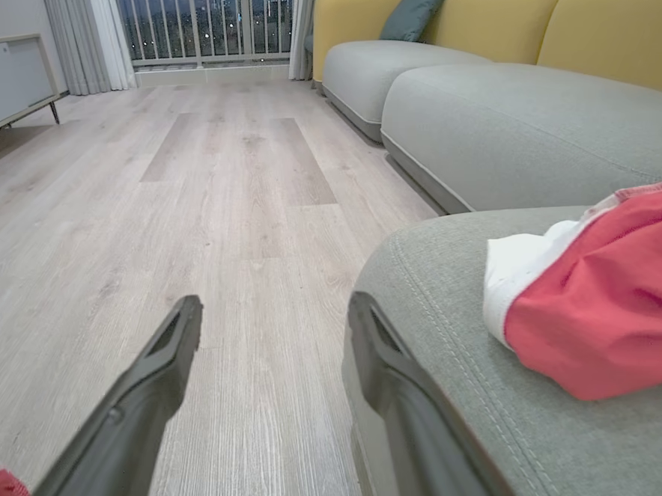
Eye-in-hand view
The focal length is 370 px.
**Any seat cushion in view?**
yes

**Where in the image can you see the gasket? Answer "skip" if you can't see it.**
skip

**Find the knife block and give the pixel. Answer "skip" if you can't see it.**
skip

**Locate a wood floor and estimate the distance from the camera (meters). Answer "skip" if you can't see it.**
[228, 171], 1.542 m

